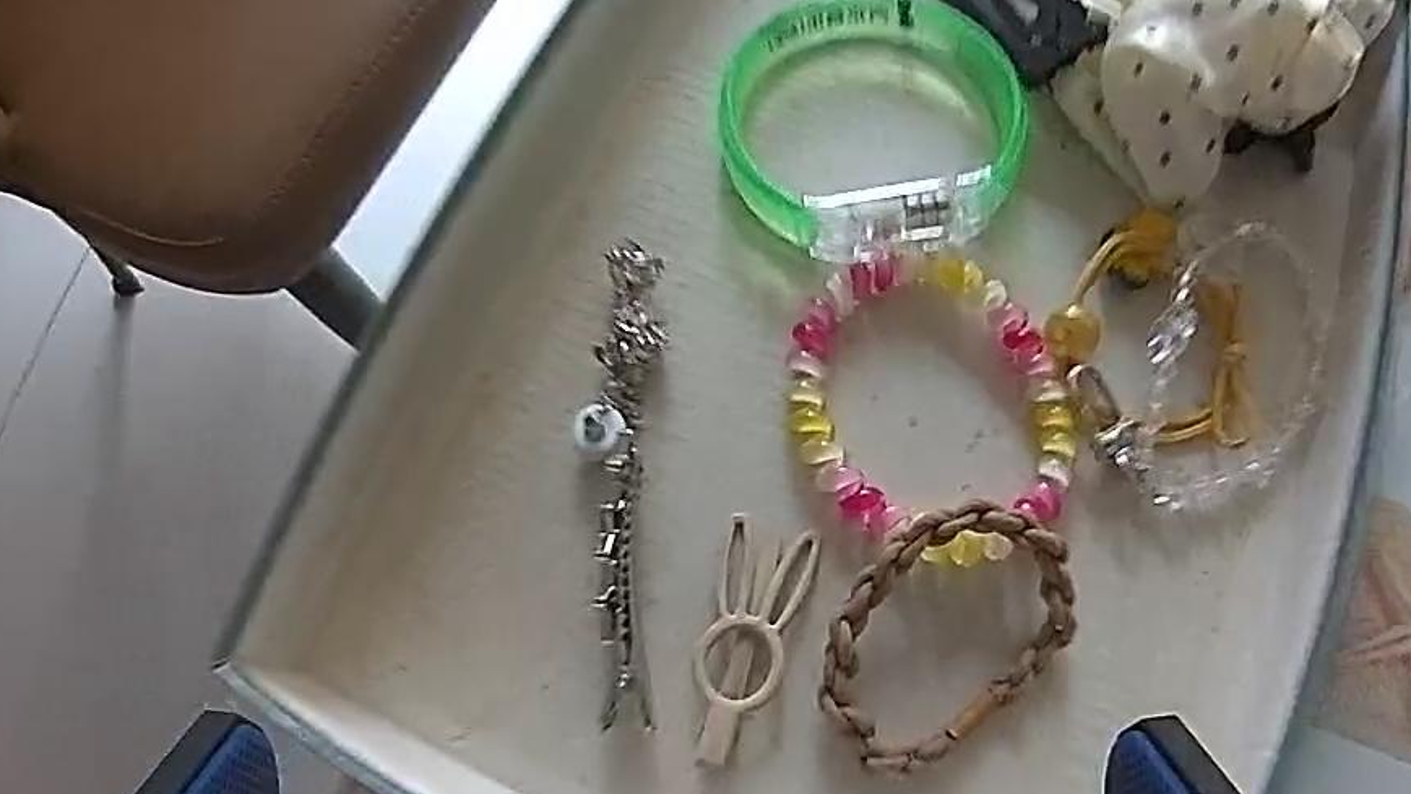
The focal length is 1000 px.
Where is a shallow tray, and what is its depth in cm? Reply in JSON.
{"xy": [421, 632], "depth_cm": 22.6}
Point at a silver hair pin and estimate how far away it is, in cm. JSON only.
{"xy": [611, 427], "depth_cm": 22.3}
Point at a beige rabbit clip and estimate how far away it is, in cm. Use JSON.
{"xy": [763, 582], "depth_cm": 22.0}
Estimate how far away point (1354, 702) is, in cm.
20.2
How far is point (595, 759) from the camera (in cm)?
21.4
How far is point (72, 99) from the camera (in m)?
0.453
